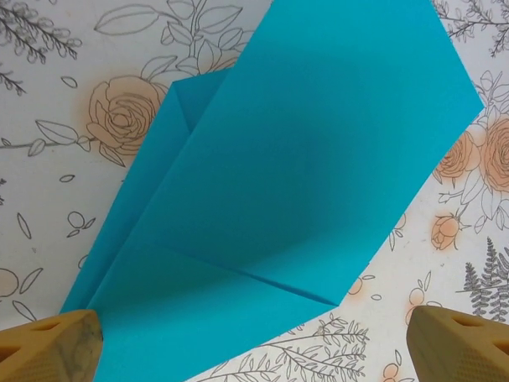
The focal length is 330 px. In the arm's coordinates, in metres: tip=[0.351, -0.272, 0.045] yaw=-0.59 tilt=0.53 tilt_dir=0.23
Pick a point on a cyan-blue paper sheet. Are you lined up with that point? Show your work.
Cyan-blue paper sheet: pixel (316, 140)
Spot straight below the gripper: (231, 301)
Offset right in the picture: about 0.023 m
Offset up in the picture: about 0.053 m
Picture right, in the arm's axes = (cos(yaw), sin(yaw)) = (cos(-0.59), sin(-0.59)) = (0.831, -0.556)
Picture up, in the arm's axes = (-sin(yaw), cos(yaw)) = (0.556, 0.831)
Move = offset right * picture right + offset up * picture up = 0.023 * (0.831, -0.556) + 0.053 * (0.556, 0.831) = (0.049, 0.031) m
New position = tip + move = (0.351, -0.272) + (0.049, 0.031) = (0.400, -0.241) m
Length of the move = sqrt(0.049^2 + 0.031^2) = 0.058 m
Lined up (within 0.02 m)? 0.058 >= 0.02, so no
